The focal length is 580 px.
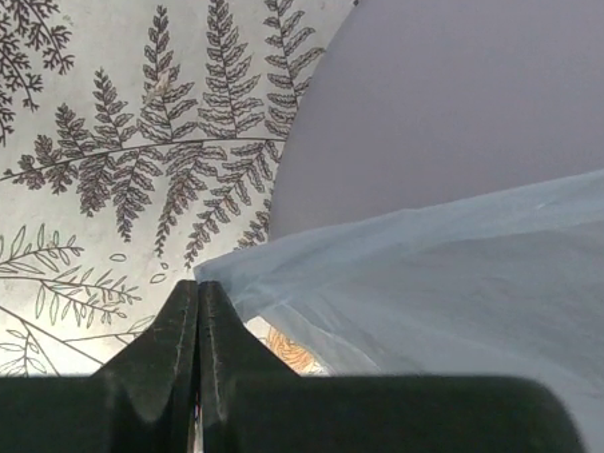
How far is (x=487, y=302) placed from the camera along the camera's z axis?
0.17 m

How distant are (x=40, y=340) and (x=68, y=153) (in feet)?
0.18

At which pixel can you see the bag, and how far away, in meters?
(509, 326), 0.166 meters

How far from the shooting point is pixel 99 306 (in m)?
0.16

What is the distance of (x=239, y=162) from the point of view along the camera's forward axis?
16.9 cm

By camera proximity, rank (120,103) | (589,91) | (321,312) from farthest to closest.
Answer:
(321,312) → (589,91) → (120,103)

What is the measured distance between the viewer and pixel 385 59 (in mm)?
171

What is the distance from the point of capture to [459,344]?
0.557ft

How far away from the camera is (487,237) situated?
0.17 meters

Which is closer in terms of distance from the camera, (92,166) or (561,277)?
(92,166)

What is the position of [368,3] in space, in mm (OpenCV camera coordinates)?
(19, -66, 173)

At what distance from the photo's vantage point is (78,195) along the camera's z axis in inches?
5.38

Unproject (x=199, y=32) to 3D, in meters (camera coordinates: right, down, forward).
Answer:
(-0.026, -0.049, 0.141)

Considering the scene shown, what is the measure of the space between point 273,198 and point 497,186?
65mm

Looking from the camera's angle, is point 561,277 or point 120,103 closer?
point 120,103

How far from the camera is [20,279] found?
13.5 centimetres

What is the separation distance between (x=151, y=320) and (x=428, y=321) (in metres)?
0.08

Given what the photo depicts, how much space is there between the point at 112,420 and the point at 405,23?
16.0 cm

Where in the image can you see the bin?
(509, 46)
